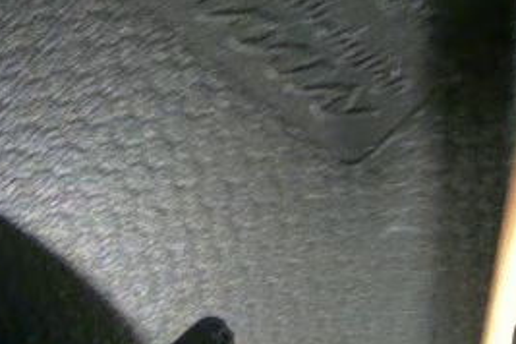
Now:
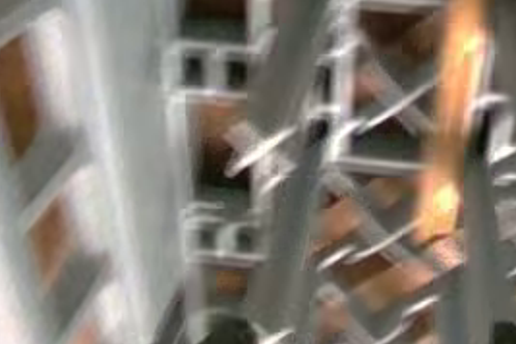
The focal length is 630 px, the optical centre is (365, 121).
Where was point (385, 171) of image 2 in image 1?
out of view
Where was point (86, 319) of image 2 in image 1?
out of view
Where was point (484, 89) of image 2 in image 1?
out of view
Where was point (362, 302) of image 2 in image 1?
out of view
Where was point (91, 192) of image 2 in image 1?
out of view
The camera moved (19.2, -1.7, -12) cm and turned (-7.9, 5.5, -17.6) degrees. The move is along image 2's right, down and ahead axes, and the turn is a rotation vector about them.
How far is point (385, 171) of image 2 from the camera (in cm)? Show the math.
Same point in image 1: out of view, so can't triangulate
Estimated depth: about 20.6 cm
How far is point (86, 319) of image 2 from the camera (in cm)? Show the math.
Same point in image 1: out of view, so can't triangulate
Estimated depth: about 15.9 cm
